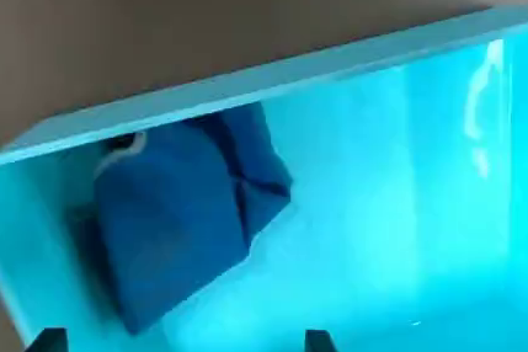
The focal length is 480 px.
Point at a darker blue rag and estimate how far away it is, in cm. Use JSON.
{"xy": [182, 206], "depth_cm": 27.3}
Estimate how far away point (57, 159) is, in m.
0.283
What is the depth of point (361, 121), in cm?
30.7
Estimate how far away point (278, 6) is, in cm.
27.7
